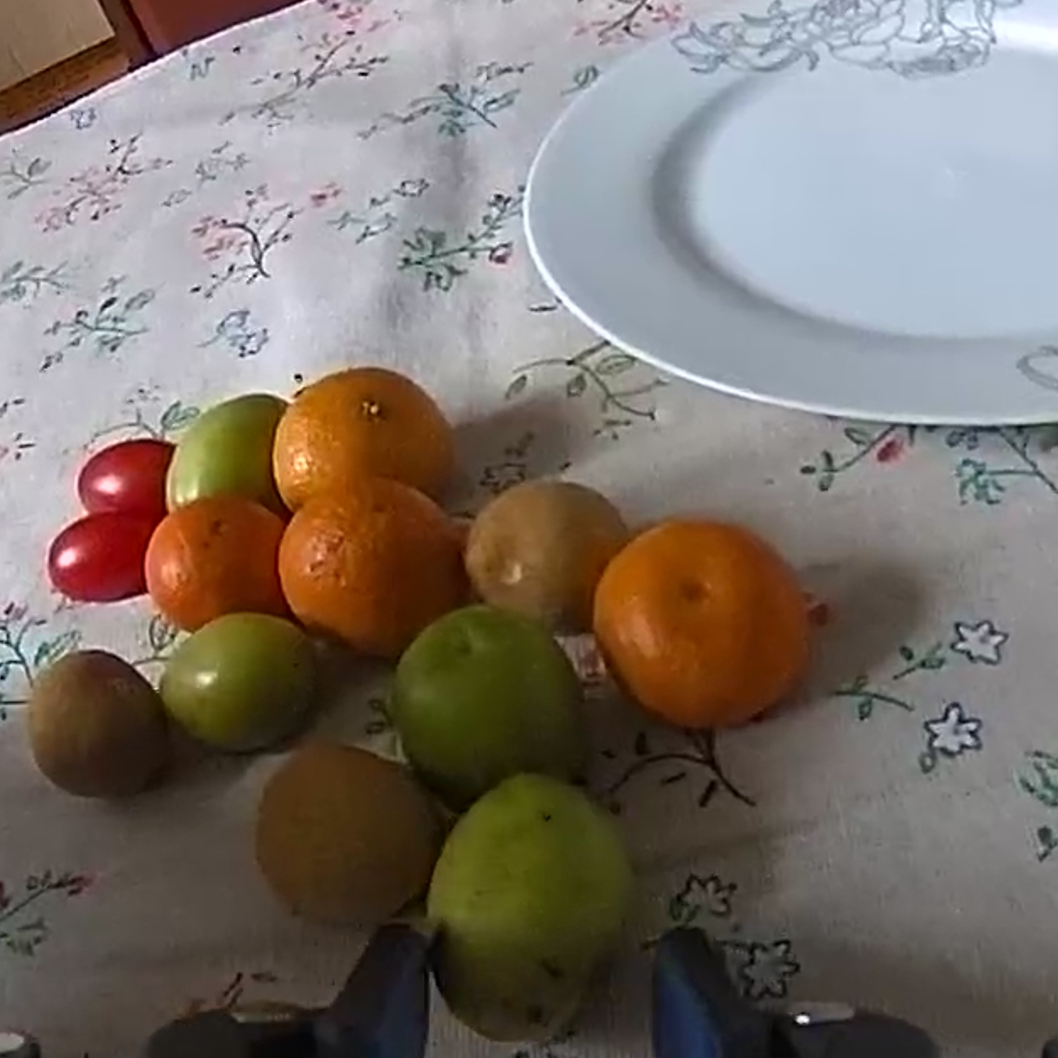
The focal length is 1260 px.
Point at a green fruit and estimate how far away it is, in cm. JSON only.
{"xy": [528, 905], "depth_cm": 16.1}
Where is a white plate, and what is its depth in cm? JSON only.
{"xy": [957, 186], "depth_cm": 26.5}
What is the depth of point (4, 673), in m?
0.259
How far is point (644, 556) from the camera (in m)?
0.191
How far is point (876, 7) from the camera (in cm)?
31.5
